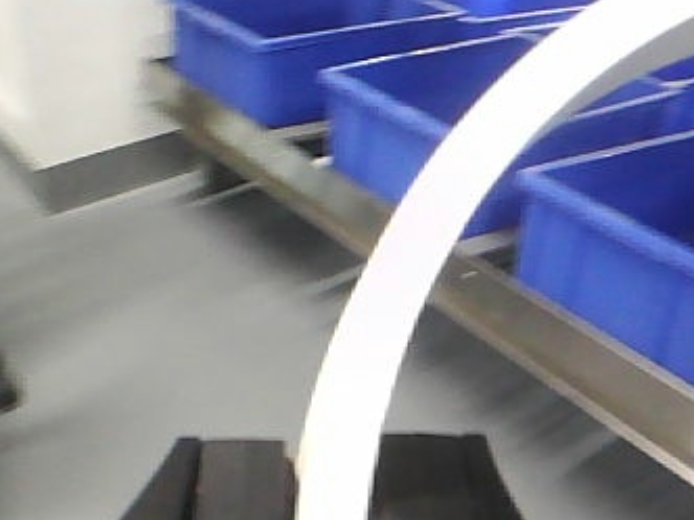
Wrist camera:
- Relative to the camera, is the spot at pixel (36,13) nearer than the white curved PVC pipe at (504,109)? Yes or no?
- No.
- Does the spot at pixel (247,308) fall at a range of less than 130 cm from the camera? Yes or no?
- No.
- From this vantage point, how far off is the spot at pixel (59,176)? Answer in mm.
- About 2331 mm.
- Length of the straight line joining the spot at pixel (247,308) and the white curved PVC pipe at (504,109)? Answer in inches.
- About 75.7 in.
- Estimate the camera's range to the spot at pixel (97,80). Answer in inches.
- About 88.9 in.
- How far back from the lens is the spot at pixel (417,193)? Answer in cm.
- About 11.5 cm.
